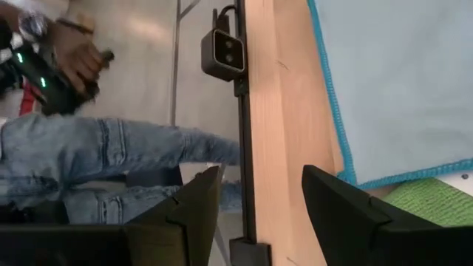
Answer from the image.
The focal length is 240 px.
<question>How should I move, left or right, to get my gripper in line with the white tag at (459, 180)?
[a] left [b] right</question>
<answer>[b]</answer>
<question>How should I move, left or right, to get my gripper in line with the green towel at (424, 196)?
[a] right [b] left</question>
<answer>[a]</answer>
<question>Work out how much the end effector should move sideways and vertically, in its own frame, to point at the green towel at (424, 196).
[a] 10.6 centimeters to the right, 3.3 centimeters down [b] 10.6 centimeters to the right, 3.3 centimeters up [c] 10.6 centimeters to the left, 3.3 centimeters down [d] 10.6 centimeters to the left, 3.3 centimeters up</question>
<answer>[a]</answer>
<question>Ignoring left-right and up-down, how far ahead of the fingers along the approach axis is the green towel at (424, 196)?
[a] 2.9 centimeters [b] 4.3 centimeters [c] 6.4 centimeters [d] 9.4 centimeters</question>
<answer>[a]</answer>
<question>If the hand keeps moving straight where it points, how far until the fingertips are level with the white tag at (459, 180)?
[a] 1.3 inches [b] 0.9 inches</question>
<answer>[b]</answer>
